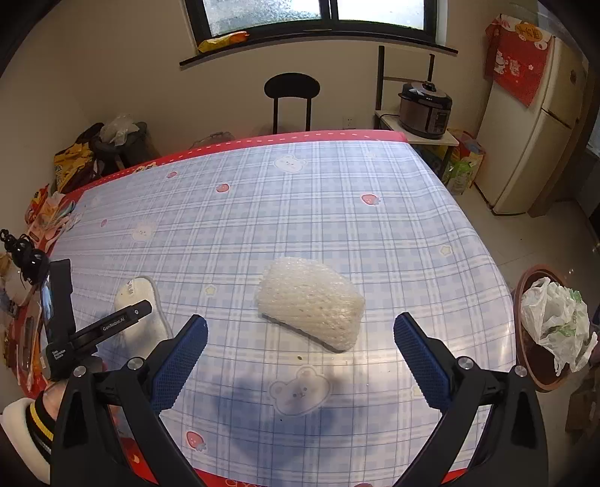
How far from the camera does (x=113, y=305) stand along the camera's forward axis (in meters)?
0.299

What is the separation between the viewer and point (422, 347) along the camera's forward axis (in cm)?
8.0

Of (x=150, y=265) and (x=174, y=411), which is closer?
(x=174, y=411)

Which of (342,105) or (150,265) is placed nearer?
(150,265)

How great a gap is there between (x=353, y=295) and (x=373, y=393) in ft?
0.382

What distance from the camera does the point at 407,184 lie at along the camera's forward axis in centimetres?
36.7

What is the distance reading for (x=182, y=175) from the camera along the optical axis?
1.514 ft

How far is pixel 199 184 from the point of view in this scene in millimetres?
431

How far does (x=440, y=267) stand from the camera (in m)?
0.270

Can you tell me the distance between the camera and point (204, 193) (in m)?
0.413

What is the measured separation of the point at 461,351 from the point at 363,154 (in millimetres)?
384

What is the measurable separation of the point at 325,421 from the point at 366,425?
0.148ft

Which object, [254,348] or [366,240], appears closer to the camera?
[254,348]

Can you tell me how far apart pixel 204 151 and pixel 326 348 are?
0.514 meters

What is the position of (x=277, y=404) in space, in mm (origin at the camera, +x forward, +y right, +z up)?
(213, -23, -171)

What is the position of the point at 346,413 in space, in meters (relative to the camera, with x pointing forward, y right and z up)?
(0.199, 0.051, -0.177)

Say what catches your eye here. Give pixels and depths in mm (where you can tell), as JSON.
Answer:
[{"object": "black chair", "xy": [291, 93], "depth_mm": 794}, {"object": "rice cooker", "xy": [425, 109], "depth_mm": 805}, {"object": "fridge", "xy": [532, 138]}, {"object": "white foam-net wad", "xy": [311, 301]}, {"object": "brown bin", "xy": [525, 299]}, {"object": "white plastic bag", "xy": [554, 318]}]

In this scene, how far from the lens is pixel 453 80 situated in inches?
35.72
